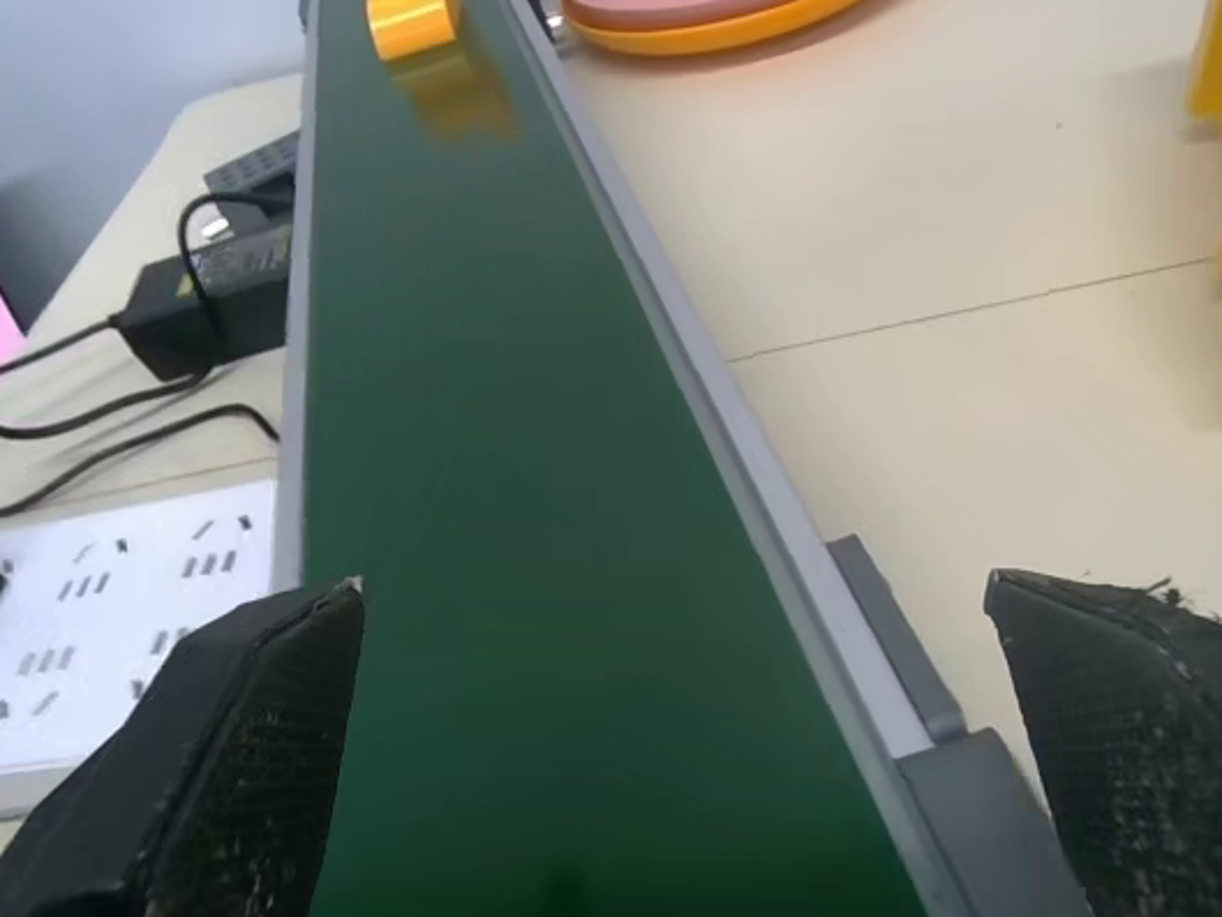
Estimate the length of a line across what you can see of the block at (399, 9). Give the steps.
Actual size ~ 3.8 cm
Endpoints: (367, 13), (455, 4)
Size in pixels = sqrt((455 - 367)**2 + (13 - 4)**2) = 88 px
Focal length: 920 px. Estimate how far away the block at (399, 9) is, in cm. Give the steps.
Depth = focal length * actual size / size in pixels = 920 * 3.8 / 88 = 39.7 cm
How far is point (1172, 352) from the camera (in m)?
0.24
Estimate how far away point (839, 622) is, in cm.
13.8
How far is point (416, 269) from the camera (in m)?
0.25
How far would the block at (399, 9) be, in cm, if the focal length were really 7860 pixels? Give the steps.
Depth = focal length * actual size / size in pixels = 7860 * 3.8 / 88 = 339.4 cm
